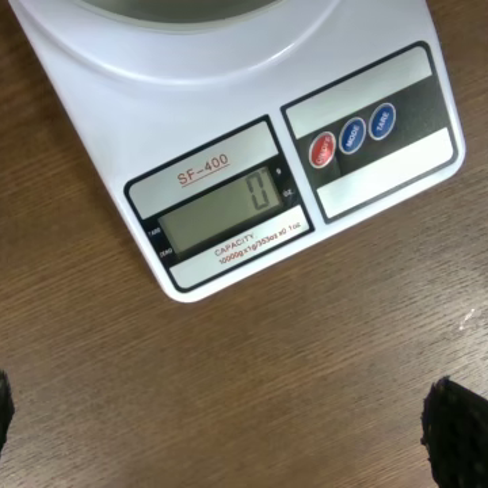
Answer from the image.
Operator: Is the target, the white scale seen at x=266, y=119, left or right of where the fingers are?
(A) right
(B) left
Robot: A
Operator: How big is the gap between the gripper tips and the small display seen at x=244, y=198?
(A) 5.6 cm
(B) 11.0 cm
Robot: B
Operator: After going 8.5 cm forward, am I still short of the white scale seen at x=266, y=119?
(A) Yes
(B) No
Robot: A
